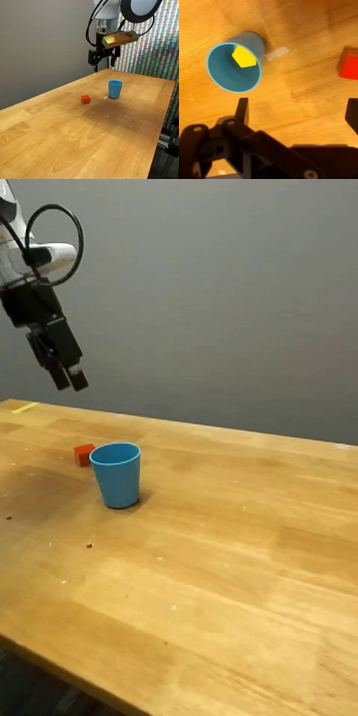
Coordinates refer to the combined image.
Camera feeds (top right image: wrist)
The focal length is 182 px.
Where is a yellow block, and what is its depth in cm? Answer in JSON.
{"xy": [244, 58], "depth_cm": 28.9}
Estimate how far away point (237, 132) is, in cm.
10.4
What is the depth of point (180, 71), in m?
0.368
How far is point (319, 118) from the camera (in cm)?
37.1
